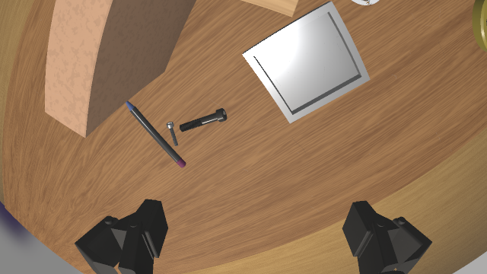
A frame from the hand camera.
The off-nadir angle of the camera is 32 degrees.
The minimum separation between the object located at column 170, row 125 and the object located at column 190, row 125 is 1 cm.
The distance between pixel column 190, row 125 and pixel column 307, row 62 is 15 cm.
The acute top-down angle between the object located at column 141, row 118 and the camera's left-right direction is 55 degrees.
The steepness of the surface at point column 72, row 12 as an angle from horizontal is 0 degrees.
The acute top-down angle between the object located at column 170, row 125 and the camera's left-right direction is 83 degrees.
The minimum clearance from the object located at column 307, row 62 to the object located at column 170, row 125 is 12 cm.
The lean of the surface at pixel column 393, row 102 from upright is 90 degrees.
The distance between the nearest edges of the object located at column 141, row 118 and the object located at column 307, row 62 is 15 cm.
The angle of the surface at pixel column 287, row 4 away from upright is 90 degrees.
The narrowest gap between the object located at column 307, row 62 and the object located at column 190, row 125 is 6 cm.
